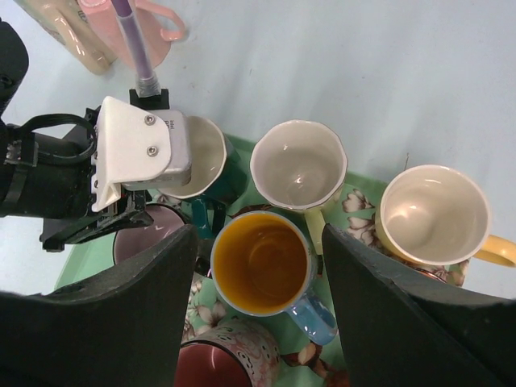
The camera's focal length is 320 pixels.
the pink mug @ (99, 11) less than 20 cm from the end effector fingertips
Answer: No.
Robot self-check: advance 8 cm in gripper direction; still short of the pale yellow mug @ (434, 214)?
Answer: Yes.
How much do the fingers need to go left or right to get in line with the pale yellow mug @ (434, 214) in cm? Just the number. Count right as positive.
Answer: 18.1
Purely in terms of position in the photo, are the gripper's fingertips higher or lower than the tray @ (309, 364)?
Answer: Higher.
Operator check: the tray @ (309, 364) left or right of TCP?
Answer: right
